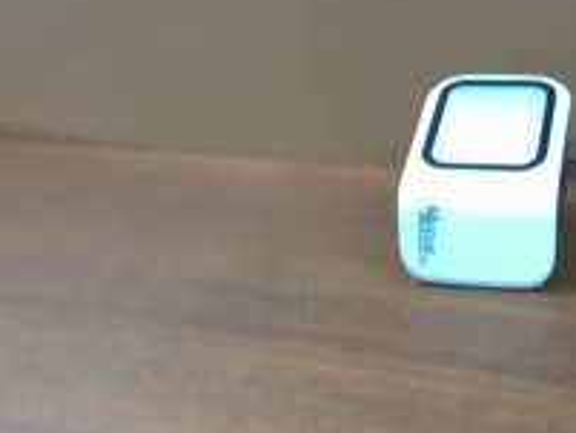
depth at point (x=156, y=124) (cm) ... 79.0
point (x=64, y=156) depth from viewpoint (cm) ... 80.7
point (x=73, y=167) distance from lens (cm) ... 78.3
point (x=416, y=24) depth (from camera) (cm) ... 64.0
